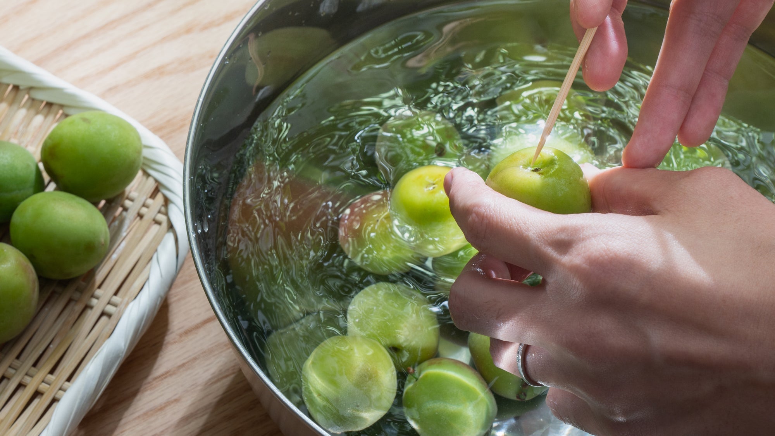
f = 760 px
Please tell me the depth of the yellowing plum at (x=542, y=181) as seen from the camera. Round it. 11 inches.
